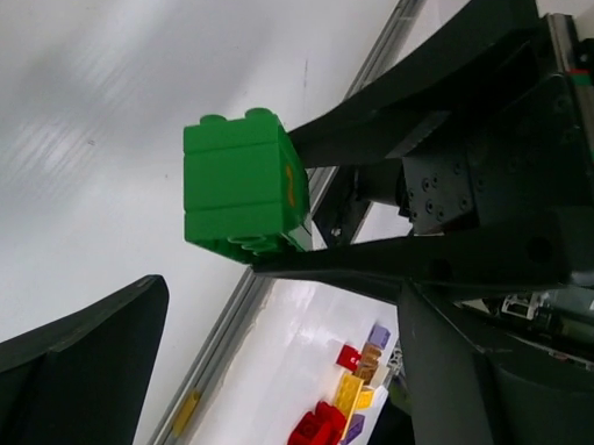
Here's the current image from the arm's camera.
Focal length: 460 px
Q: the depth at the point at (544,7)?
A: 58.3 centimeters
Q: Work out how far the point at (198,171) is from the camera's viewpoint.
A: 14.7 centimeters
Q: Depth reading at the point at (541,203)?
A: 14.1 centimeters
Q: Need to know the nearer one: the point at (474,438) or the point at (279,192).
A: the point at (474,438)
Q: camera to the point at (365,41) distance pls
A: 52.0 centimeters
Q: How far apart, point to point, are the point at (474,438) and the point at (198,171)?
A: 10.8 centimeters
